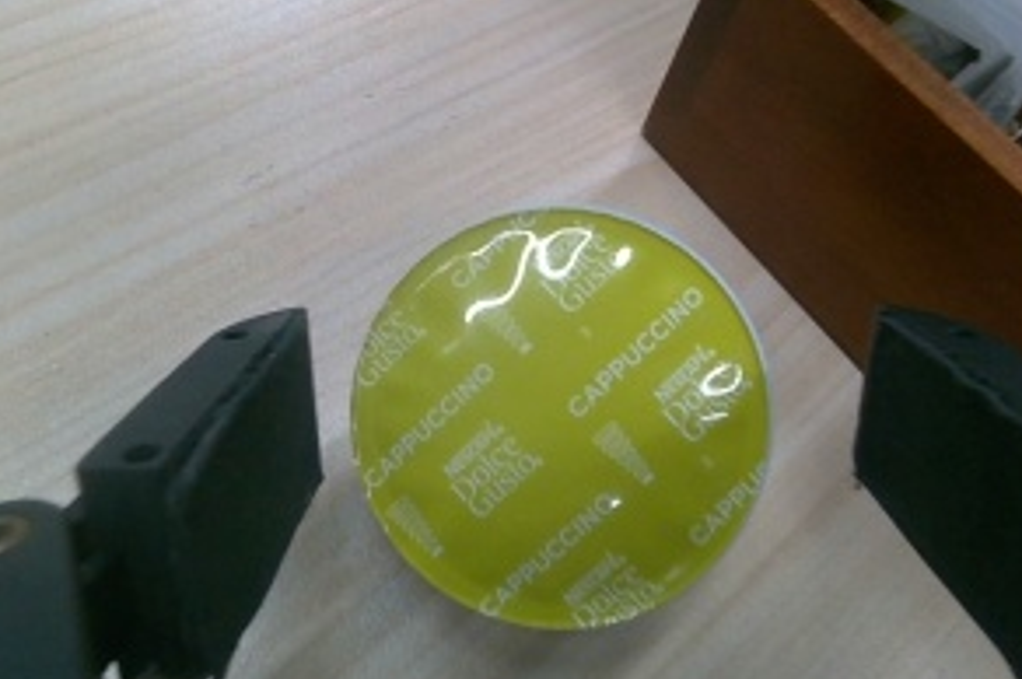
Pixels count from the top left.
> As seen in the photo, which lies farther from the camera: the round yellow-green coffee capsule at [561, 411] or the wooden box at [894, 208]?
wooden box
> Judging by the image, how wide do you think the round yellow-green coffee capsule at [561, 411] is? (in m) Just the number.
0.053
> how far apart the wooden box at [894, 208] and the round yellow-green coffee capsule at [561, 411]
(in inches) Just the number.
2.6
